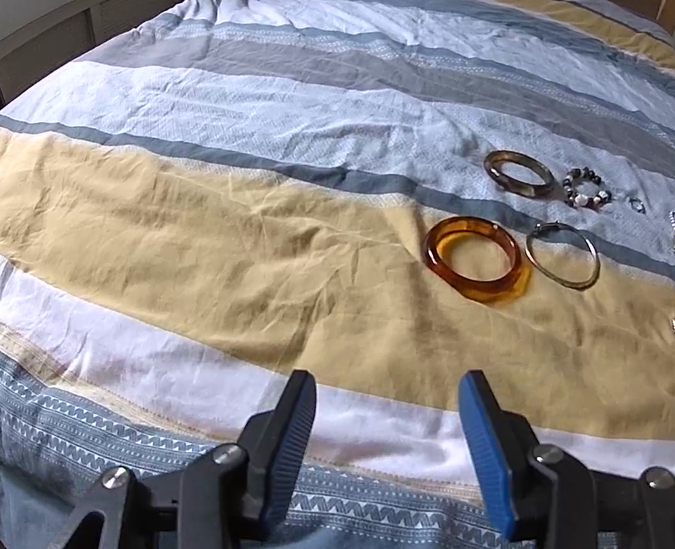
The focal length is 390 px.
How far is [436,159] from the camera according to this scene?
0.359 metres

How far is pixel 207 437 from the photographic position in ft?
0.653

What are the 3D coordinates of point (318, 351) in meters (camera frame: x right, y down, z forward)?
(-0.012, 0.047, 0.238)

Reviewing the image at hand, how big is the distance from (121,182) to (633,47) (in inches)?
62.90

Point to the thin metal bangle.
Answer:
(561, 254)

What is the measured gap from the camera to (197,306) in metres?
0.255

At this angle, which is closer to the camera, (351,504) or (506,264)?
(351,504)

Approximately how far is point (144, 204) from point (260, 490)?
30.7 cm

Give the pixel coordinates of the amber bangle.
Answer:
(478, 261)

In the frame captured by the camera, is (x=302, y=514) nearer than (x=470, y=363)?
Yes

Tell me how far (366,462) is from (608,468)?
0.153 meters

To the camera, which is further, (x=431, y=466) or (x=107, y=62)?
(x=107, y=62)

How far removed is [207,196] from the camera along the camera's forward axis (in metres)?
0.317

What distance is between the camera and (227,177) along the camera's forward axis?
33.7 cm

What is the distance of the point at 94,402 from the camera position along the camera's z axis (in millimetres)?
202

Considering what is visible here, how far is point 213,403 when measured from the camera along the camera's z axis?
21.2 centimetres

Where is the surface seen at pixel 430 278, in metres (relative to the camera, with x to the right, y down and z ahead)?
(0.064, 0.003, 0.265)

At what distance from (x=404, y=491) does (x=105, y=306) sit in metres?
0.234

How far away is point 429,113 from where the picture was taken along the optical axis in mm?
414
